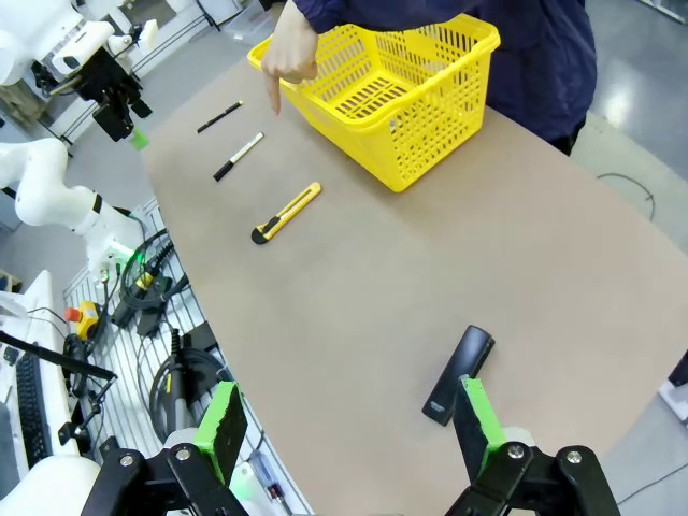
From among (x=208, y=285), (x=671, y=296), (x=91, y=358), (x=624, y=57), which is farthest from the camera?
(x=624, y=57)

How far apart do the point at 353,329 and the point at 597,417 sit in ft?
1.09

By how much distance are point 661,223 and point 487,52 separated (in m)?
1.42

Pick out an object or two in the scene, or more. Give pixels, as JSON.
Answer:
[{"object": "stapler", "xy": [459, 374]}]

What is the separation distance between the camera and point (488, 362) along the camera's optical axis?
438mm

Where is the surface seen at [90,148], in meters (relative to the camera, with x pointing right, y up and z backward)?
(-2.593, 1.229, -3.286)

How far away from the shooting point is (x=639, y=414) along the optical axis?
34.2cm

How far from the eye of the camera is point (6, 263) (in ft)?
10.31

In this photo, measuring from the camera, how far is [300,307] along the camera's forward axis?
558 millimetres

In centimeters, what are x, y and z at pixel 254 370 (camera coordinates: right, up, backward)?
(-12.8, -14.5, -53.7)

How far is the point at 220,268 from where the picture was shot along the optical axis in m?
0.64

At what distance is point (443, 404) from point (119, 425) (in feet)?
2.46

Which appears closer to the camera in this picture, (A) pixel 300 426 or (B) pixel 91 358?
(A) pixel 300 426

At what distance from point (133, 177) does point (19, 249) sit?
6.363ft

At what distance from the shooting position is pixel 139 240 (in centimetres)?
95.7

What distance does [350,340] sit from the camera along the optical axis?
20.06 inches

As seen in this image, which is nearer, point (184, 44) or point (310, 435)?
point (310, 435)

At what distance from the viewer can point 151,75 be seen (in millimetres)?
3526
